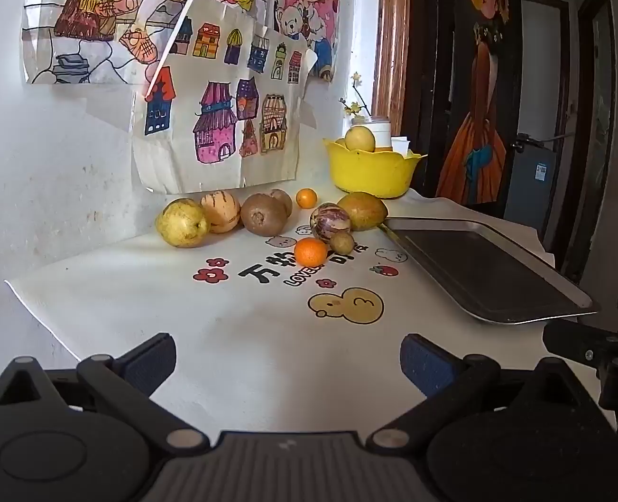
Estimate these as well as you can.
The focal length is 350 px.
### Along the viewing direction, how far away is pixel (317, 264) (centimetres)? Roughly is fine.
Roughly 35 centimetres from the viewpoint.

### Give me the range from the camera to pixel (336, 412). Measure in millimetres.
Pixel (336, 412) sits about 177 millimetres away.

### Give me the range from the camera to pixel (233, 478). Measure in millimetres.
It's 49 millimetres away.

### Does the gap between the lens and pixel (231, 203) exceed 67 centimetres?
No.

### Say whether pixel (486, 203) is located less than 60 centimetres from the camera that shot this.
No.

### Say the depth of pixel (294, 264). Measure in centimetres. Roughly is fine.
Roughly 36 centimetres.

